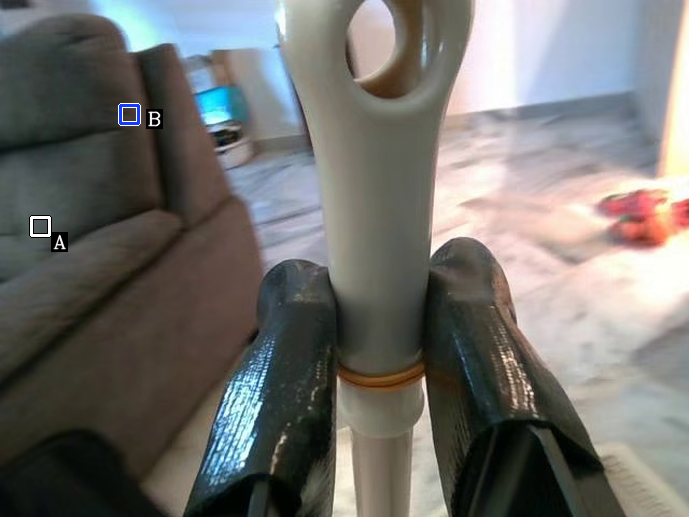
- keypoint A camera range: 93 cm.
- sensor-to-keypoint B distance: 87 cm.
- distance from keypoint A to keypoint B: 31 cm.
